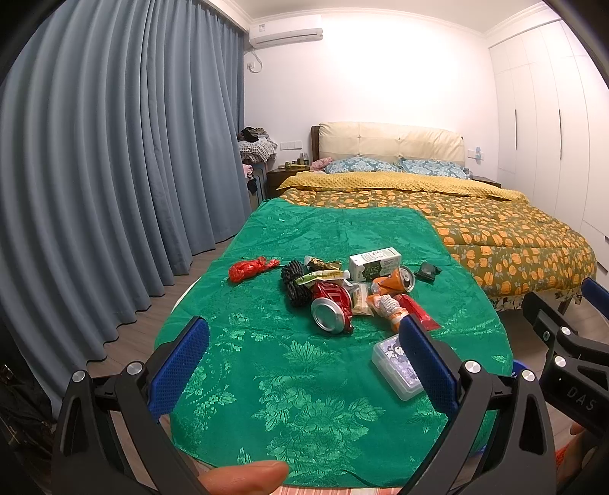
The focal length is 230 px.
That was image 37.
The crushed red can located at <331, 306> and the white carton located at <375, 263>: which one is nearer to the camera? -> The crushed red can.
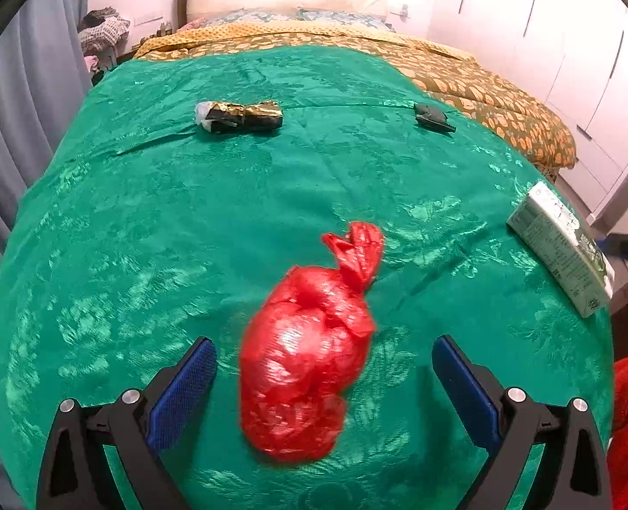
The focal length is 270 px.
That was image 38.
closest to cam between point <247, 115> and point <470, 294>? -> Point <470, 294>.
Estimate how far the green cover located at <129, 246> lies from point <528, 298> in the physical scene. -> Approx. 10.9 in.
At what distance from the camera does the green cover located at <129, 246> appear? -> Approx. 5.8 in.
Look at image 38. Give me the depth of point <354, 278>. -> Approx. 5.0 in.
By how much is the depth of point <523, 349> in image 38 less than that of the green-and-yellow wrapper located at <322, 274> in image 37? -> 10.8 in.
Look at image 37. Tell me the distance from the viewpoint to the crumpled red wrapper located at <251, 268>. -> Approx. 20.4 in.
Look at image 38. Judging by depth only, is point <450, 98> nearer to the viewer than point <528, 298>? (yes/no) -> No.
